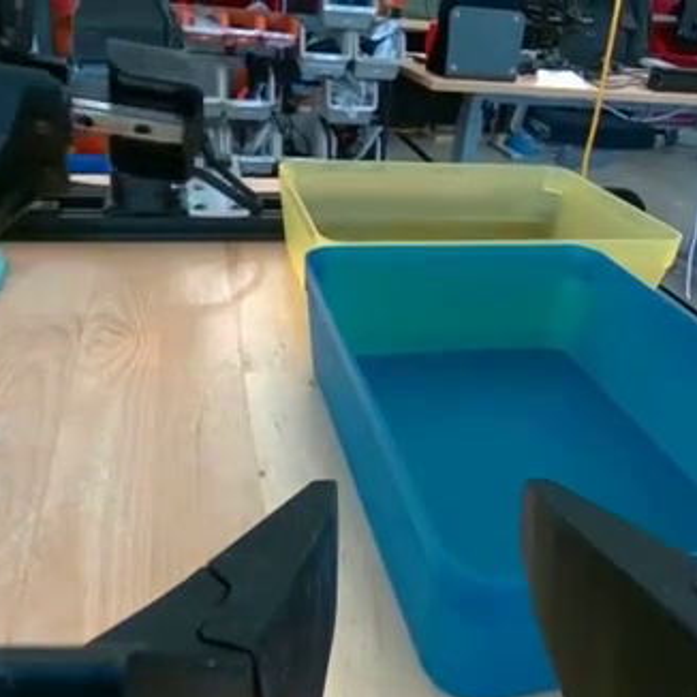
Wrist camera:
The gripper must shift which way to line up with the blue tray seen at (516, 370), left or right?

right

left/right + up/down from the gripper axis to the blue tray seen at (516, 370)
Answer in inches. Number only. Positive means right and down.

(3.3, 3.2)

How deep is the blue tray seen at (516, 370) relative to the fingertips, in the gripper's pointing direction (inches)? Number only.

12.0

